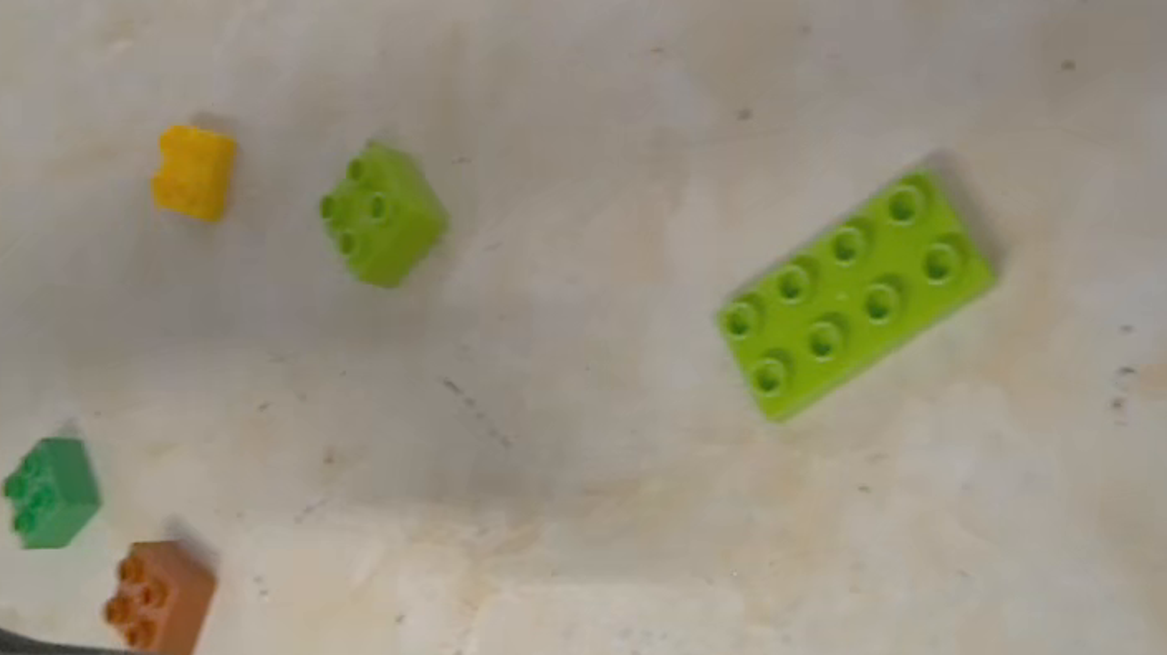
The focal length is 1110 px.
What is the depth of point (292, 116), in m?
0.419
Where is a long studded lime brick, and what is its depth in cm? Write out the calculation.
Position in the image: (889, 275)
Endpoints: (739, 366), (961, 223)
Size in the image = sqrt((961 - 739)^2 + (366 - 223)^2) = 264 px
Actual size: about 6.3 cm
Distance from the camera = focal length * actual size / size in the image = 1110 * 6.3 / 264 = 26.5 cm
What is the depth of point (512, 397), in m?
0.347
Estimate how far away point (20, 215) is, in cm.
52.2
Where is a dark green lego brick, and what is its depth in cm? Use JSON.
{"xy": [52, 488], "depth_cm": 45.5}
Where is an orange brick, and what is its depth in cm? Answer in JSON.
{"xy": [161, 584], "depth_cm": 40.7}
